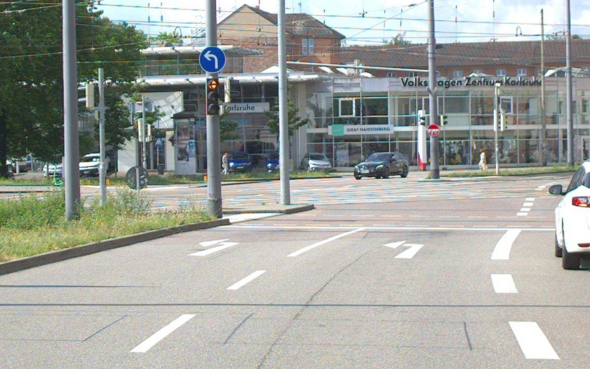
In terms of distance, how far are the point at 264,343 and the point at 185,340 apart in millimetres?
677

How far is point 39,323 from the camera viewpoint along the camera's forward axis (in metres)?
15.0

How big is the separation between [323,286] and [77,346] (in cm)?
606

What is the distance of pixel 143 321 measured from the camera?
15197 mm

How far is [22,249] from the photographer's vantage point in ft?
74.4

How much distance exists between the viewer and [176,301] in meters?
17.1

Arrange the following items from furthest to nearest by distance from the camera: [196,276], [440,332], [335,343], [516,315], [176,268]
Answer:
[176,268]
[196,276]
[516,315]
[440,332]
[335,343]

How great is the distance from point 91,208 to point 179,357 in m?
20.1

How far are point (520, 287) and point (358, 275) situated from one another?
247cm

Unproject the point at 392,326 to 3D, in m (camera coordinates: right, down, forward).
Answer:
(0.85, 1.22, 15.11)

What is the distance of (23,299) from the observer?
17.1 metres

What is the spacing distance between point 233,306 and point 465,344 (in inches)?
135

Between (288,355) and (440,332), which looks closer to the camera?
(288,355)

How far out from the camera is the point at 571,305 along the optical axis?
57.0ft

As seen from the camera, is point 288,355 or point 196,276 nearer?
point 288,355

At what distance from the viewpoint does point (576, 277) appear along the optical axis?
21028 millimetres

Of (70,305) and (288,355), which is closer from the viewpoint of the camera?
(288,355)

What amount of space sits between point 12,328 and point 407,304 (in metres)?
4.43

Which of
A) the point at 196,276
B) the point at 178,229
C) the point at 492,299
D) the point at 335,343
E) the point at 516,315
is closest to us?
the point at 335,343

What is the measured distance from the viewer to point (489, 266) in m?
22.9

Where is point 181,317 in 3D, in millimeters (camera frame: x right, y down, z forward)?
(-1017, 1190, 15634)

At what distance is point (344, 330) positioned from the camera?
14.6 metres

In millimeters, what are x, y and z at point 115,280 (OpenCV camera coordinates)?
(-2005, 1070, 19342)
